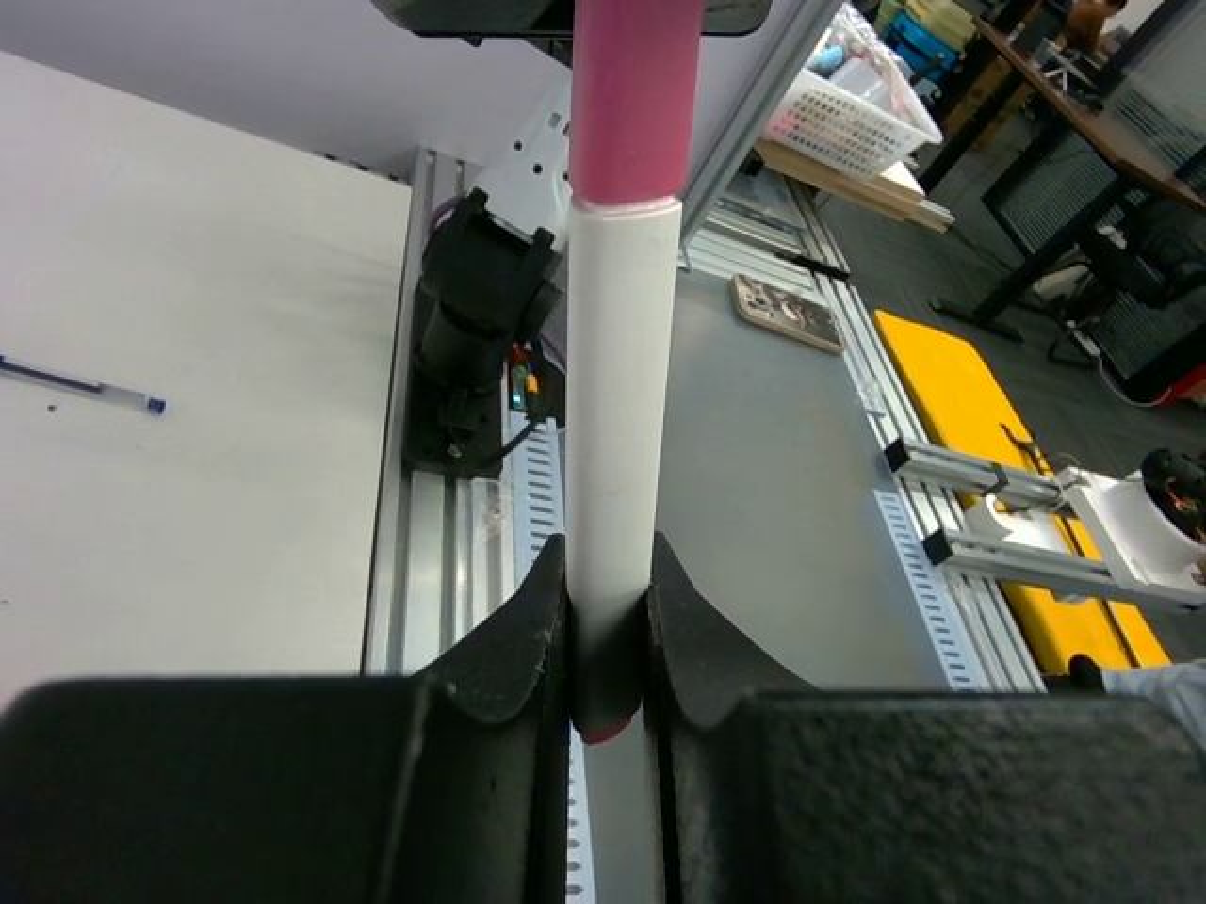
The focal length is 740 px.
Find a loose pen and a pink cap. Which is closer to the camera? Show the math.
Loose pen: pixel (85, 383), depth ≈ 43.8 cm
Pink cap: pixel (637, 95), depth ≈ 7.0 cm
Depths: 7.0 < 43.8
Closer: pink cap
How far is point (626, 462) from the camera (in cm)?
9.4
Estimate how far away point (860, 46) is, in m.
0.953
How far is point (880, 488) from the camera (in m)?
0.744
